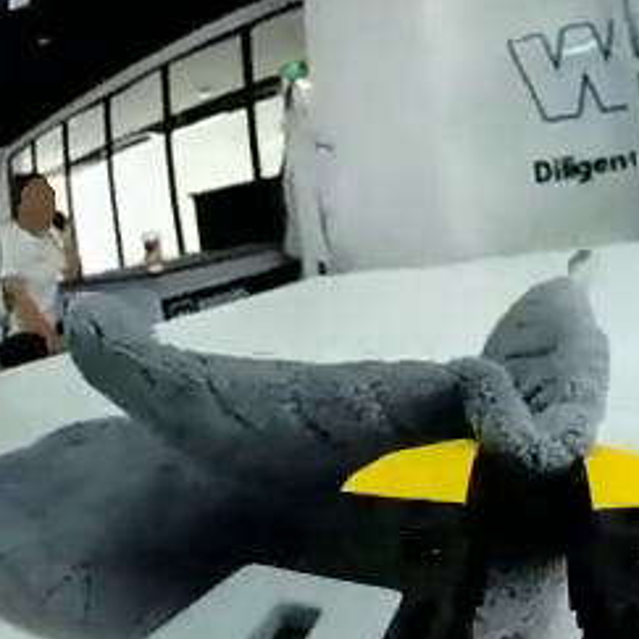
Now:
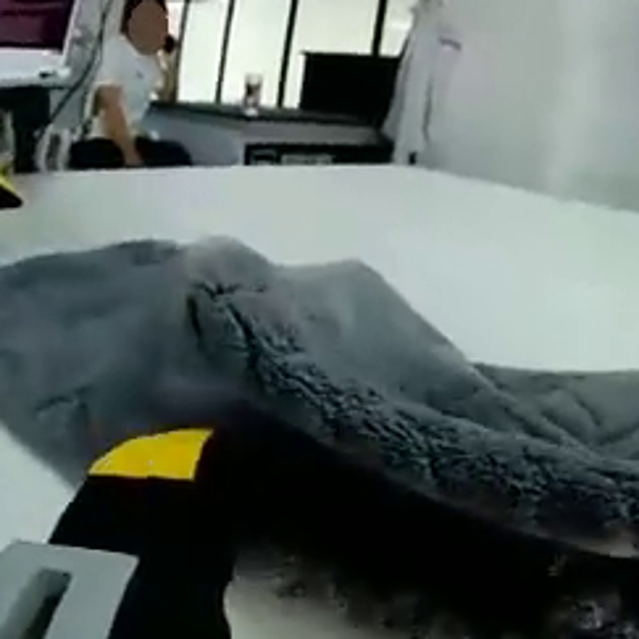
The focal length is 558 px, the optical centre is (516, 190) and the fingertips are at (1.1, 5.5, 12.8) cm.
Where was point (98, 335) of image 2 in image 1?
[72, 514]
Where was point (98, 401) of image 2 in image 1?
[100, 570]
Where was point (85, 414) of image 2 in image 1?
[93, 586]
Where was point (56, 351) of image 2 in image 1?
[41, 540]
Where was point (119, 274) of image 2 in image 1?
[72, 457]
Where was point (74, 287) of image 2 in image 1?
[35, 479]
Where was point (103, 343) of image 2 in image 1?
[80, 519]
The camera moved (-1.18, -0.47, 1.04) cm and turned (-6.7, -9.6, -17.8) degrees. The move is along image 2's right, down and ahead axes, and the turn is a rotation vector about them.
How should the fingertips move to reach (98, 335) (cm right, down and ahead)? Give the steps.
In image 1: (72, 514)
Lens distortion: too large to triangulate
Depth by eye ≈ 18.4 cm
Right of the camera ≈ -18.0 cm
Down from the camera ≈ 6.2 cm
Offset = (right, down, depth) - fingertips = (-18.0, 6.2, 18.4) - (1.1, 5.5, 12.8) = (-19.1, 0.7, 5.6) cm
Between the fingers? no
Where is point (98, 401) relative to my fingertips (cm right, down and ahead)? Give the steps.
In image 1: (100, 570)
Lens distortion: too large to triangulate
Depth by eye ≈ 14.3 cm
Right of the camera ≈ -14.6 cm
Down from the camera ≈ 7.3 cm
Offset = (right, down, depth) - fingertips = (-14.6, 7.3, 14.3) - (1.1, 5.5, 12.8) = (-15.7, 1.8, 1.5) cm
Between the fingers? no
